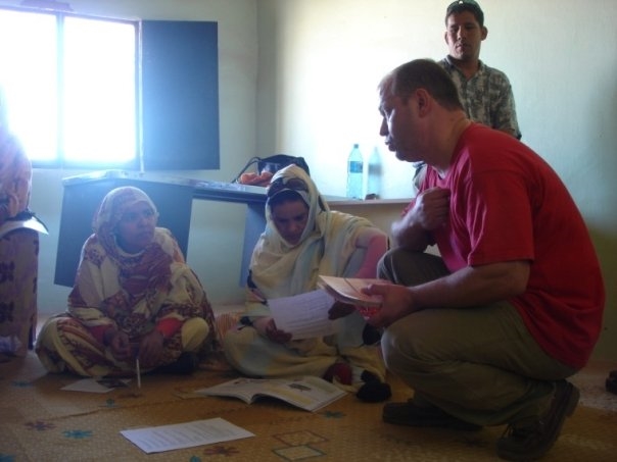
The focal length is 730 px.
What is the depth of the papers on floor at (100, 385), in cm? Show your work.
Opposite edges: (65, 385), (126, 386)
True size ≈ 20.7 cm
Size in pixels = √((126 - 65)² + (386 - 385)²) = 61 px
Depth = focal length · true size / size in pixels = 730 · 20.7 / 61 = 247.7 cm
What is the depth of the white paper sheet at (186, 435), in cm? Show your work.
Opposite edges: (120, 432), (253, 435)
True size ≈ 33.1 cm
Size in pixels = √((253 - 120)² + (435 - 432)²) = 133 px
Depth = focal length · true size / size in pixels = 730 · 33.1 / 133 = 181.7 cm
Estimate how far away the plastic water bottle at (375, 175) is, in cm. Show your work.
Opposite edges: (375, 146), (374, 196)
True size ≈ 28.4 cm
Size in pixels = √((375 - 374)² + (196 - 146)²) = 50 px
Depth = focal length · true size / size in pixels = 730 · 28.4 / 50 = 414.6 cm
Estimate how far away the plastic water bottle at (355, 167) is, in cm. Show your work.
Opposite edges: (355, 143), (355, 198)
True size ≈ 32.4 cm
Size in pixels = 198 - 143 = 55 px
Depth = focal length · true size / size in pixels = 730 · 32.4 / 55 = 430.0 cm
